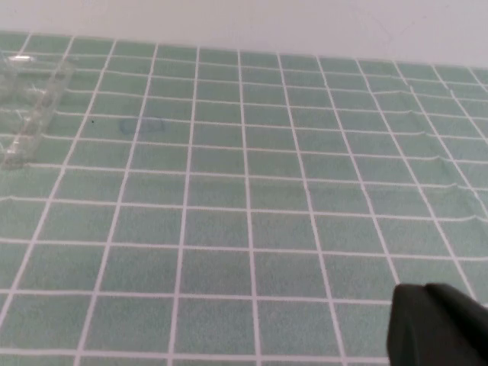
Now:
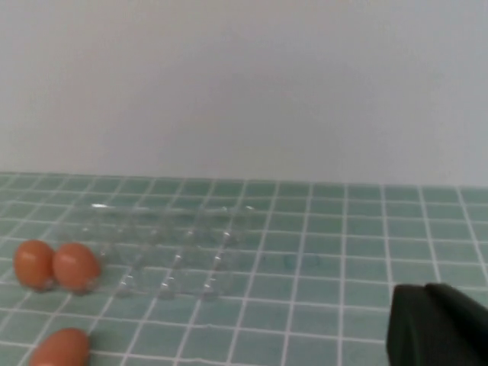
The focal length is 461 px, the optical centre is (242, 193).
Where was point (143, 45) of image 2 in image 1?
out of view
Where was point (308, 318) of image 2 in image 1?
[147, 186]
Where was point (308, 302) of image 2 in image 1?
[148, 169]
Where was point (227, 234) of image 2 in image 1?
[43, 94]
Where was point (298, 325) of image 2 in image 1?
[134, 195]
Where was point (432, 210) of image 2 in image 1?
[291, 76]
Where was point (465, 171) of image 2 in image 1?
[326, 37]
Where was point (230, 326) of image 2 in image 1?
[41, 198]
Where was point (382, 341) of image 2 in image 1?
[234, 208]
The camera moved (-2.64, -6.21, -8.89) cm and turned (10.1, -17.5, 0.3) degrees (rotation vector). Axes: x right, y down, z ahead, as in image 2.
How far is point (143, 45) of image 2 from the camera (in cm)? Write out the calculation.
Match in image 1: out of view, so can't triangulate
Estimated depth ≈ 59.7 cm
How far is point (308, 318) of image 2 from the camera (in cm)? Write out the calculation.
Match in image 1: (147, 186)
Lens distortion: small
Corrected for the turn = (147, 186) rotated by (-10.1, 17.5, -0.3) degrees = (290, 268)
Disparity in y = 268 - 318 = -50 px
Pixels from centre = 268 - 193 = 75 px
Depth = (focal length · move down - pixels from centre · move ahead) / disparity = (461 · (-6.21) - 75 · (-8.89)) / (-50) = (-2862.81 - (-666.75)) / (-50) = -2196.06 / (-50) = 43.9 cm
